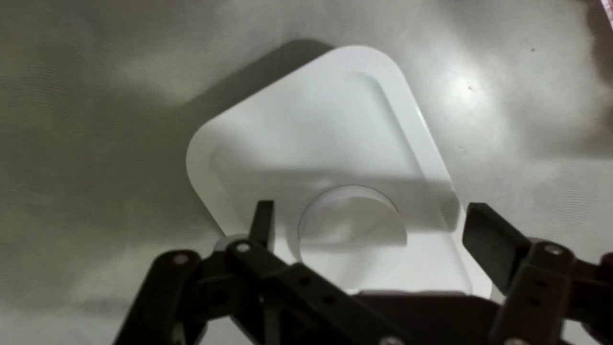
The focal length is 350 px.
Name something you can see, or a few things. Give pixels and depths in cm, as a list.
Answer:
- white lid (312,134): 15.7 cm

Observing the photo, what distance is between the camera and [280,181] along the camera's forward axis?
165 mm

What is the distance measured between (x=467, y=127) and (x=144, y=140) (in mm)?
170

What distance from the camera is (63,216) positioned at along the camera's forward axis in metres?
0.199

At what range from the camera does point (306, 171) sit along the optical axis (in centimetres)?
16.3

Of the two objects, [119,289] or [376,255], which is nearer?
[376,255]

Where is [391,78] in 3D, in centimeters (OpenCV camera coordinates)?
(3.6, -4.0, 14.8)

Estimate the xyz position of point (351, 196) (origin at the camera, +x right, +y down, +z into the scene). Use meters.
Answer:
(0.020, 0.010, 0.158)

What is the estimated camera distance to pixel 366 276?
6.74 inches

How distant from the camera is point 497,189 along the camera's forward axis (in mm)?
199

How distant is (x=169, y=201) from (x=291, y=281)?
0.427 feet

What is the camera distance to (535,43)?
0.171m

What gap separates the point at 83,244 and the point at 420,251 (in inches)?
7.53

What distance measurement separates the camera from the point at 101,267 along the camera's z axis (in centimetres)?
21.2

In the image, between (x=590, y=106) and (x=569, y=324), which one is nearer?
(x=590, y=106)

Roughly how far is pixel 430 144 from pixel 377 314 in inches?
3.93

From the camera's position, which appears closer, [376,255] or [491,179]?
[376,255]

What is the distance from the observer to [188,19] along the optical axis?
0.165 metres
